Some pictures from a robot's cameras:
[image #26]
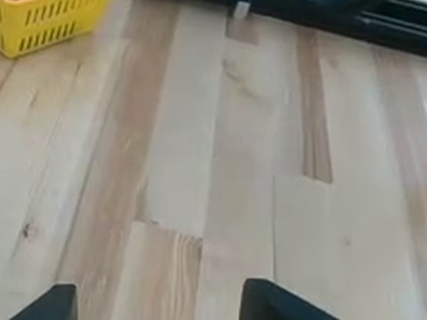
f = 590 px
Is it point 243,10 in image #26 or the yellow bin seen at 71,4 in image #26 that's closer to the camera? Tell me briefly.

Pretty sure it's the yellow bin seen at 71,4 in image #26.

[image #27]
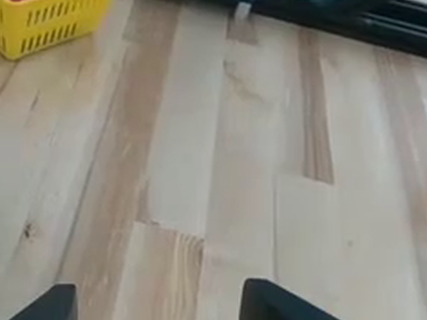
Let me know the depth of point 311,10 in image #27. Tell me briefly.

Around 22.9in.

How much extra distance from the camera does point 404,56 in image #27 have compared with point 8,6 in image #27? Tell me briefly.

Point 404,56 in image #27 is farther by 8.2in.

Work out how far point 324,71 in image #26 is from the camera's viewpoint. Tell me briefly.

The depth is 21.2in.

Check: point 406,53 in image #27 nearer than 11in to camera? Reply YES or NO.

NO.

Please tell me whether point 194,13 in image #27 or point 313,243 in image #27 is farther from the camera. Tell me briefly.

It would be point 194,13 in image #27.

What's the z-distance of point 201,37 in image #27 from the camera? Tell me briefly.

Point 201,37 in image #27 sits about 20.7in away.

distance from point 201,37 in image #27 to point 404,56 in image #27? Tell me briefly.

Approximately 7.9in.

